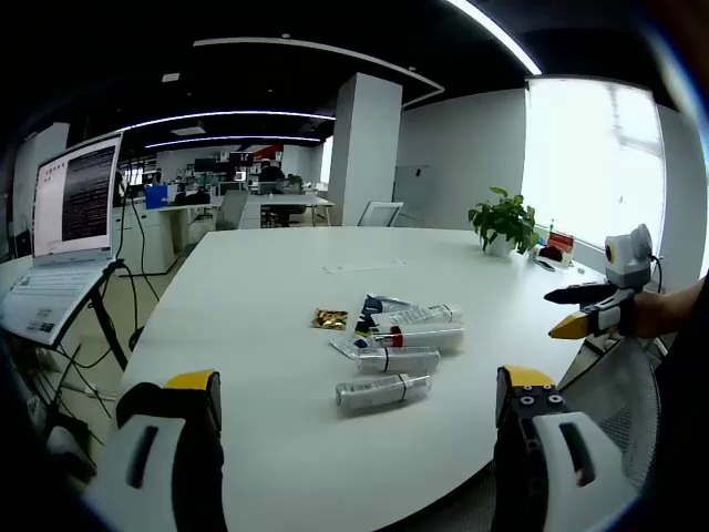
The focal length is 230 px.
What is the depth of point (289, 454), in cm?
17.7
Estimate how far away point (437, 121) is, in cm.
308.6
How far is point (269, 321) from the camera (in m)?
0.41
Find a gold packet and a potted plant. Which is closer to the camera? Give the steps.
Gold packet: at (334, 320), depth ≈ 43.2 cm
Potted plant: at (505, 218), depth ≈ 92.8 cm
Compare the depths: 43.2 < 92.8
Closer: gold packet
